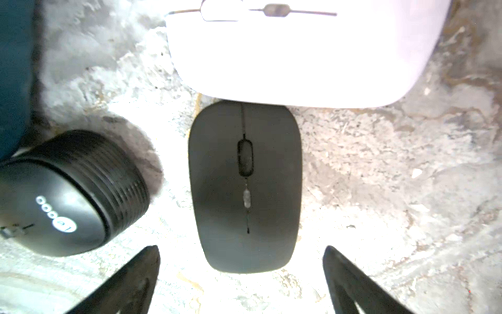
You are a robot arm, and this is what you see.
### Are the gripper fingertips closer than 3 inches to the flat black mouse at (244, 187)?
Yes

